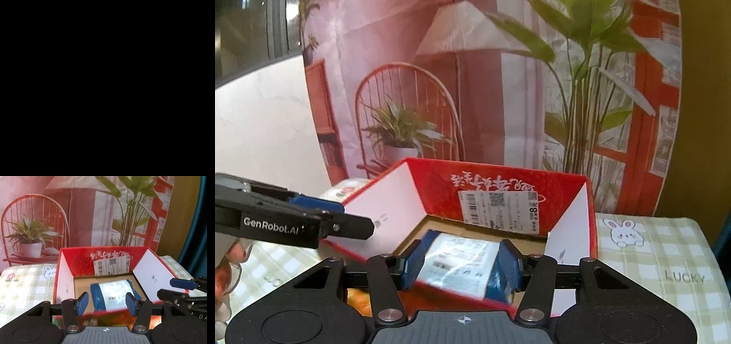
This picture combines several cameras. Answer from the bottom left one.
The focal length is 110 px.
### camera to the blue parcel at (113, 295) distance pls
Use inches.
Maybe 11.8 in.

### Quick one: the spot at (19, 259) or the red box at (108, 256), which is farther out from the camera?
It would be the spot at (19, 259).

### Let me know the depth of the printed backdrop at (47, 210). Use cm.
Maybe 43.5 cm.

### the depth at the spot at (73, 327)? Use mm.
Roughly 57 mm.

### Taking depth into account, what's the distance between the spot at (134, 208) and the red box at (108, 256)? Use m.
It comes to 0.287 m.

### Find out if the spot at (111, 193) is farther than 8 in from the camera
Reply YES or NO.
YES

